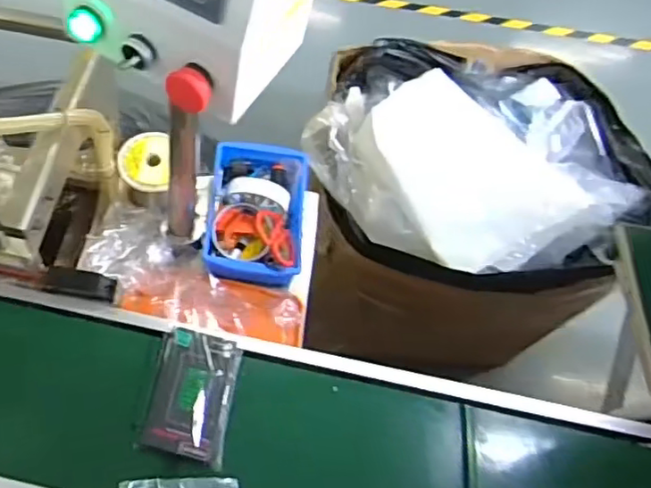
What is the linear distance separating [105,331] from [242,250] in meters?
0.244

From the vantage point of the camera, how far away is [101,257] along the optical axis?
792mm

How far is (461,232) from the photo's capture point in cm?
120.4

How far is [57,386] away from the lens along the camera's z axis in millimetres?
628

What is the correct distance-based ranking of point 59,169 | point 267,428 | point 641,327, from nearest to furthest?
point 59,169, point 267,428, point 641,327

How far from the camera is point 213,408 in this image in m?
0.673

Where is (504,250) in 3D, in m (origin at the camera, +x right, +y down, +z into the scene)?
(0.299, 0.003, 1.176)

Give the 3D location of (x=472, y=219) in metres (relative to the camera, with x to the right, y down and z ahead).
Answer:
(0.253, -0.051, 1.196)

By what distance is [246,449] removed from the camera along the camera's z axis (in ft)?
2.412

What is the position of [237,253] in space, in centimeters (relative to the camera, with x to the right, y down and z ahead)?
(-12.6, 1.2, 84.2)

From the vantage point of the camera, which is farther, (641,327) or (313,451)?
(641,327)

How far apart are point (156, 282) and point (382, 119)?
61.9cm

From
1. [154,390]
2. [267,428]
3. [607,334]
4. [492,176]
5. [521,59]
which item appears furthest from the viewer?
[521,59]

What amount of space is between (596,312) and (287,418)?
2.086 ft

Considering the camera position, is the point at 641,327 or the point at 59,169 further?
the point at 641,327

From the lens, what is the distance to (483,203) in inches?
46.94

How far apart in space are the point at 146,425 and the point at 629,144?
103.9 cm

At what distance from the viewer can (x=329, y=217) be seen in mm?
1125

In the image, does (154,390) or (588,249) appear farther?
(588,249)

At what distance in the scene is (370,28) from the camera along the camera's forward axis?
2.241 meters

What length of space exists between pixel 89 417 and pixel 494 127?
2.896 ft

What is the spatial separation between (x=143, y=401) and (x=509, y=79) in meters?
1.040

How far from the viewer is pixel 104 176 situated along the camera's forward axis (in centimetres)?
76.7
